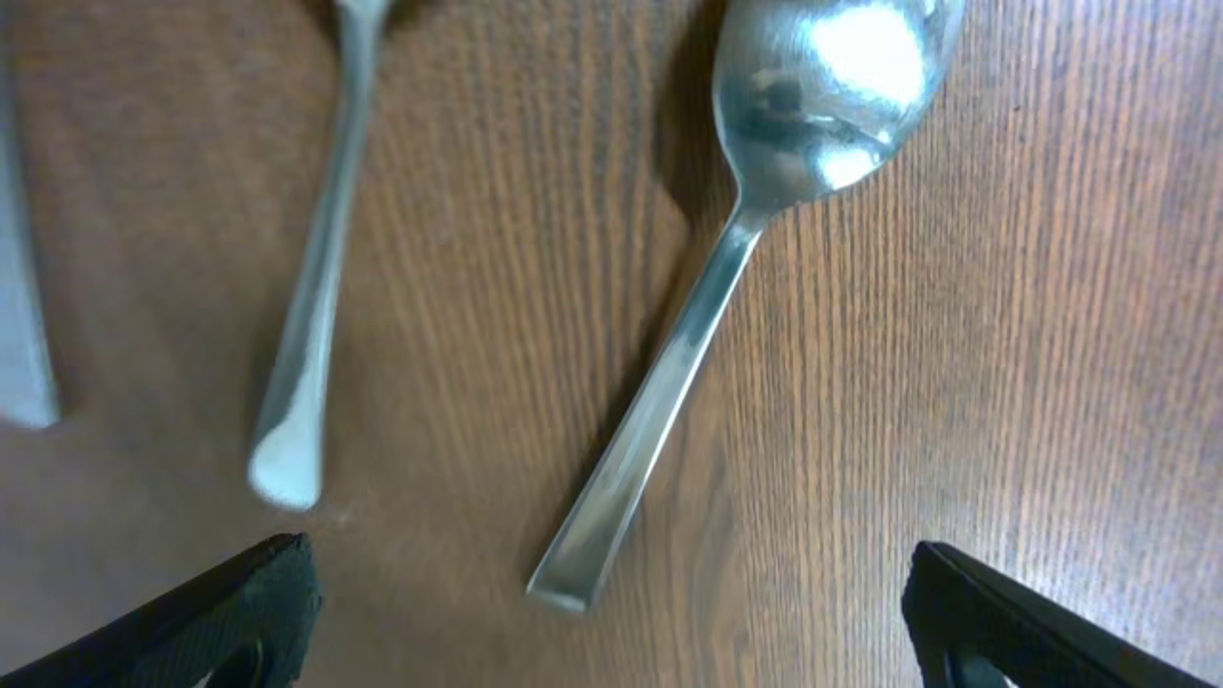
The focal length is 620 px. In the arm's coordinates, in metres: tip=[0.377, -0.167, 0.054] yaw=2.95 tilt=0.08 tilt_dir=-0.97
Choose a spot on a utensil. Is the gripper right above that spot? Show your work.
Utensil: pixel (31, 394)
Where the gripper would land: (621, 392)
Offset right in the image ≈ -0.154 m
Offset up in the image ≈ -0.004 m
Image right, in the arm's axes = (cos(yaw), sin(yaw)) = (cos(2.95), sin(2.95)) = (-0.982, 0.190)
Image up, in the arm's axes = (-sin(yaw), cos(yaw)) = (-0.190, -0.982)
Move = offset right × image right + offset up × image up = -0.154 × (-0.982, 0.190) + (-0.004) × (-0.190, -0.982) = (0.152, -0.025) m
New position = tip + move = (0.377, -0.167) + (0.152, -0.025) = (0.529, -0.192) m
Length of the move = √(0.152² + (-0.025)²) = 0.154 m
Lined up (within 0.02 m)? 0.154 ≥ 0.02, so no
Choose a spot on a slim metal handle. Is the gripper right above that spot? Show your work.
Slim metal handle: pixel (570, 574)
Where the gripper would land: (621, 392)
Offset right in the image ≈ -0.013 m
Offset up in the image ≈ -0.057 m
Image right, in the arm's axes = (cos(yaw), sin(yaw)) = (cos(2.95), sin(2.95)) = (-0.982, 0.190)
Image up, in the arm's axes = (-sin(yaw), cos(yaw)) = (-0.190, -0.982)
Move = offset right × image right + offset up × image up = -0.013 × (-0.982, 0.190) + (-0.057) × (-0.190, -0.982) = (0.024, 0.054) m
New position = tip + move = (0.377, -0.167) + (0.024, 0.054) = (0.401, -0.113) m
Length of the move = √(0.024² + 0.054²) = 0.059 m
Lined up (within 0.02 m)? 0.059 ≥ 0.02, so no
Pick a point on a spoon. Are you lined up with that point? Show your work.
Spoon: pixel (830, 65)
Where the gripper would land: (621, 392)
Offset right in the image ≈ 0.036 m
Offset up in the image ≈ 0.073 m
Image right, in the arm's axes = (cos(yaw), sin(yaw)) = (cos(2.95), sin(2.95)) = (-0.982, 0.190)
Image up, in the arm's axes = (-sin(yaw), cos(yaw)) = (-0.190, -0.982)
Move = offset right × image right + offset up × image up = 0.036 × (-0.982, 0.190) + 0.073 × (-0.190, -0.982) = (-0.049, -0.065) m
New position = tip + move = (0.377, -0.167) + (-0.049, -0.065) = (0.328, -0.232) m
Length of the move = √((-0.049)² + (-0.065)²) = 0.081 m
Lined up (within 0.02 m)? 0.081 ≥ 0.02, so no
